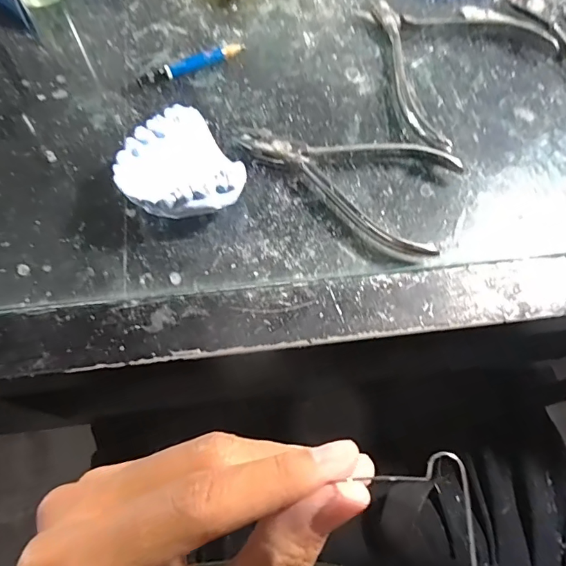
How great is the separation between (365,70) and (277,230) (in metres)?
0.12

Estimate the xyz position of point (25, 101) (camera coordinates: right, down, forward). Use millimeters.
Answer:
(-150, -106, 270)

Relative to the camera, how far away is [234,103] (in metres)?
0.27

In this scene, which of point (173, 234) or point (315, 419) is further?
point (315, 419)

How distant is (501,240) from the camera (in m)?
0.25

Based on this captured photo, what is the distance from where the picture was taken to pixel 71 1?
0.993ft

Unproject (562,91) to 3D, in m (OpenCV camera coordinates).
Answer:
(0.171, -0.117, 0.284)

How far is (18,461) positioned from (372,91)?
1.00 m

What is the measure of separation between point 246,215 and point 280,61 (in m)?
0.11

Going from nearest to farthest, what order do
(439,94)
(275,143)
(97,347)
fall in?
(97,347) < (275,143) < (439,94)

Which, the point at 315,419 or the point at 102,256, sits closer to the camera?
the point at 102,256

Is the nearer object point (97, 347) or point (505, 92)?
point (97, 347)

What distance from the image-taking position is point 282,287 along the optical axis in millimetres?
234

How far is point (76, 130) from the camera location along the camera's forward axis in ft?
0.86

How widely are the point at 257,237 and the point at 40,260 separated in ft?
0.36

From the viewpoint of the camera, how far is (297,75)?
284 millimetres

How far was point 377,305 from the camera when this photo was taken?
23.2cm

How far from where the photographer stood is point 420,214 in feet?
0.82

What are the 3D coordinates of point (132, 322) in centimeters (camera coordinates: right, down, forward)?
(-7.3, 1.9, 22.5)

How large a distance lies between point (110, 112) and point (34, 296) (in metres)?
0.12

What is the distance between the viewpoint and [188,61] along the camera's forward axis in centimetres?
27.6

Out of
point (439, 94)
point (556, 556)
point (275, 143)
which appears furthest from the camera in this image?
point (556, 556)

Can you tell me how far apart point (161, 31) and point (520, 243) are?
0.25 metres
